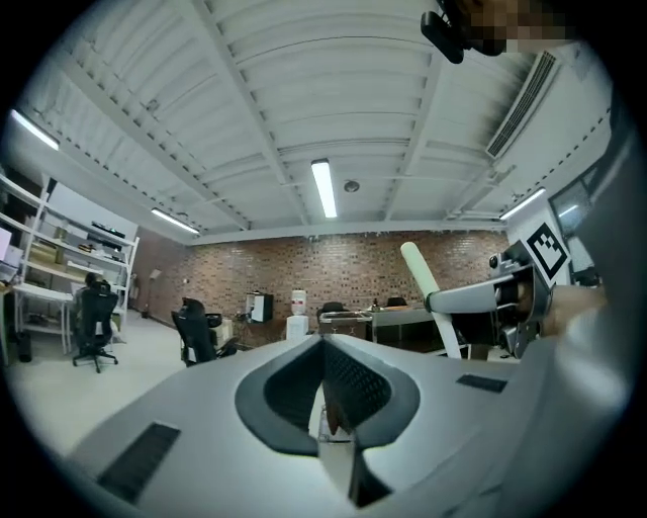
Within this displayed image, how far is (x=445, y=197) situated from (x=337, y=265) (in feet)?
12.227

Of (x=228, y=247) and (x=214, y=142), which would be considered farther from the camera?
(x=228, y=247)

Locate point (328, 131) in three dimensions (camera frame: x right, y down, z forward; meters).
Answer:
(0.007, -2.237, 2.157)

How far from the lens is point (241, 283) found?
4.690 metres

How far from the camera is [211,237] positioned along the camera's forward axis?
536.4cm

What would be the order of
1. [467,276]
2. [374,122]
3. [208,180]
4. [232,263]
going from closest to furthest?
[374,122]
[208,180]
[467,276]
[232,263]

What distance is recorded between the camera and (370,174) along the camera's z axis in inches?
122.91

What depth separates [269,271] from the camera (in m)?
4.679

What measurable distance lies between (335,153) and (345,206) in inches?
72.22

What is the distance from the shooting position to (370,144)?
7.782ft

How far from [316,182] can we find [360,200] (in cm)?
195.3

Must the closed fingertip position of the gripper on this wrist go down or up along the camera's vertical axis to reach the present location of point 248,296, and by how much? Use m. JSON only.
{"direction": "down", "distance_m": 0.956}

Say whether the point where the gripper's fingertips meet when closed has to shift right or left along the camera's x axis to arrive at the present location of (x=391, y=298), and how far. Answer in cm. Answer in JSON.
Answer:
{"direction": "right", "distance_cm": 162.1}

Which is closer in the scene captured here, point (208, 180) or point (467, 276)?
point (208, 180)

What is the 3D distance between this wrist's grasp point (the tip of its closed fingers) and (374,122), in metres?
3.096

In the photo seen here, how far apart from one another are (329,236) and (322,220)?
25.10 inches

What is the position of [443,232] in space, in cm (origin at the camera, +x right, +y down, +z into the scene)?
(380.9, -96.1, 430.0)

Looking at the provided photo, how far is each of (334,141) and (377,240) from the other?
2983 millimetres

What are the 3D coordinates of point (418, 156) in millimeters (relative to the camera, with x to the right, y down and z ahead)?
(1617, -1882, 2187)

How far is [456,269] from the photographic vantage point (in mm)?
3910

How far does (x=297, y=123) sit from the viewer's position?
6.597 ft

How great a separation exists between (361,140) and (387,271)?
10.828 ft

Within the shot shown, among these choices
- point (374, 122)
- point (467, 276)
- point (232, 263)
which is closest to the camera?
point (374, 122)

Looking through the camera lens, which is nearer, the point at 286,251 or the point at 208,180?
the point at 208,180

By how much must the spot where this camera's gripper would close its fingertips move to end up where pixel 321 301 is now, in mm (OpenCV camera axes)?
(-165, 1090, 4083)

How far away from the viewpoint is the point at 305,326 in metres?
3.658

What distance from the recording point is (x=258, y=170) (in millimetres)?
2968
